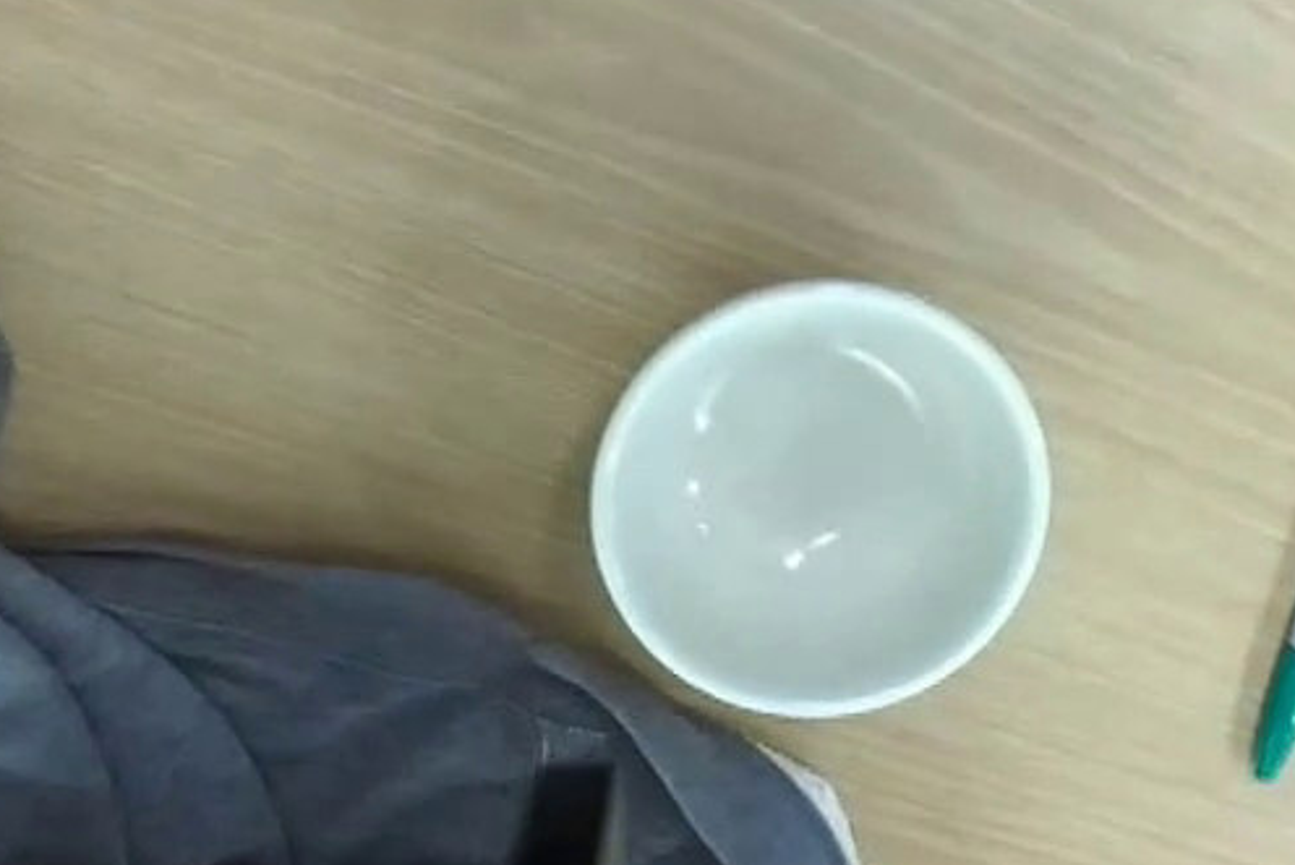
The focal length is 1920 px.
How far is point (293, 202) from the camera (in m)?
0.552
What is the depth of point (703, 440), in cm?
56.9
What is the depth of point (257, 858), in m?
0.617
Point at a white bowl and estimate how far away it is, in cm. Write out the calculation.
Pixel: (821, 458)
Opposite edges: (591, 500), (1048, 500)
Apparent size = 1048 − 591 = 457 px
True size ≈ 12.8 cm
Depth = focal length × true size / apparent size = 1920 × 12.8 / 457 = 53.8 cm
